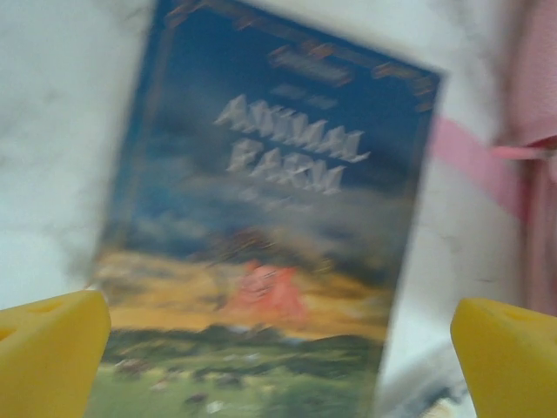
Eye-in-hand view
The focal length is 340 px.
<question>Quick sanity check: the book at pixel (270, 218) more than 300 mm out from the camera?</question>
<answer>no</answer>
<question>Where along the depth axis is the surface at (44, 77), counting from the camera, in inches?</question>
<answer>It's roughly 5.6 in from the lens.</answer>
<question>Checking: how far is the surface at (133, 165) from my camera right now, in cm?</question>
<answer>Its depth is about 15.4 cm.</answer>
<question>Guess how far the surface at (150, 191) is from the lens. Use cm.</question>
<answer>The camera is 15.7 cm from the surface at (150, 191).</answer>
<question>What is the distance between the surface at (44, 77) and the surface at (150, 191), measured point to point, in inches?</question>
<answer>Roughly 2.5 in in a straight line.</answer>
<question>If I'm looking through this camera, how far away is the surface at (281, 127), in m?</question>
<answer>About 0.176 m.</answer>
